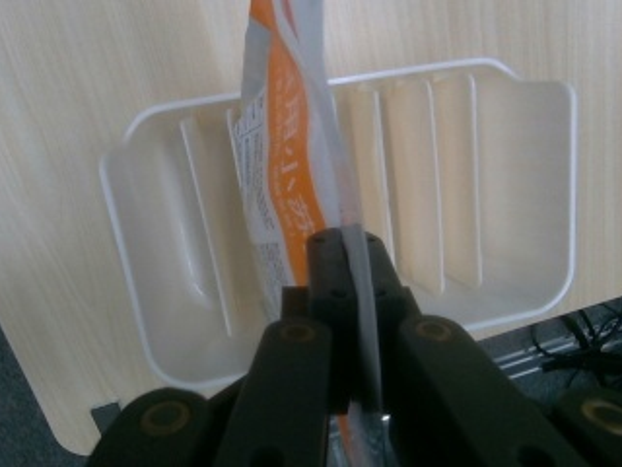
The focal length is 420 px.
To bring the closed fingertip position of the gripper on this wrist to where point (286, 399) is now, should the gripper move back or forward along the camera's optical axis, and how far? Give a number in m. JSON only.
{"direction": "back", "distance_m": 0.055}

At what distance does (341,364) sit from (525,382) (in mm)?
1278

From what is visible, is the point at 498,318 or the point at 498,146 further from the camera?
the point at 498,146

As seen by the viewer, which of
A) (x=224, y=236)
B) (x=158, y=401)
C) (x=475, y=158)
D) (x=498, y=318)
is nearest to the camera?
(x=158, y=401)

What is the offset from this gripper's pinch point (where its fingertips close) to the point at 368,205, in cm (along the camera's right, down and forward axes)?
(3.4, -2.6, 18.3)

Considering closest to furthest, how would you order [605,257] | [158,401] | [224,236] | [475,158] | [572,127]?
[158,401], [572,127], [475,158], [224,236], [605,257]

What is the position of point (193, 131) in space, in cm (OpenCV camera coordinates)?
(-7.4, -6.4, 26.2)

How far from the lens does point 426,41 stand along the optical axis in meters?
0.283

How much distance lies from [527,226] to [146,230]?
0.778ft

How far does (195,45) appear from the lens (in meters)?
0.260

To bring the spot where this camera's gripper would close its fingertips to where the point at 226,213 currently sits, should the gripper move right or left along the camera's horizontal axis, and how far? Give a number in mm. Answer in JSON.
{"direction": "left", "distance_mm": 63}

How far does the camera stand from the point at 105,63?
254 millimetres

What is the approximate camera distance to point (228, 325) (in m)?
0.278

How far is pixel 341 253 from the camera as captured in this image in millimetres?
101

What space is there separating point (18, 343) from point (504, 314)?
0.318 meters

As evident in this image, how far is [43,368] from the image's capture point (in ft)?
0.970

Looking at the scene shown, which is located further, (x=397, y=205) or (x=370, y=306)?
(x=397, y=205)

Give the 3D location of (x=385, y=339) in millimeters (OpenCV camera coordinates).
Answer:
(14, 20, 80)

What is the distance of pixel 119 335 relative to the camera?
29.9 centimetres

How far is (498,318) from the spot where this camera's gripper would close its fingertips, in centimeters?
16.6

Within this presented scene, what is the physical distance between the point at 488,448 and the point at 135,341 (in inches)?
11.75

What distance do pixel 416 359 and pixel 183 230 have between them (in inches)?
9.50

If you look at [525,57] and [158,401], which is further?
[525,57]

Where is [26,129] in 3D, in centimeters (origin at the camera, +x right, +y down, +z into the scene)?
(-17.7, -6.5, 25.6)

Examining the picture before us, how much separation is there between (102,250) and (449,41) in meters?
0.274

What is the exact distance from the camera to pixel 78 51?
25.0cm

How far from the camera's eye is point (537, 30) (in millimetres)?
293
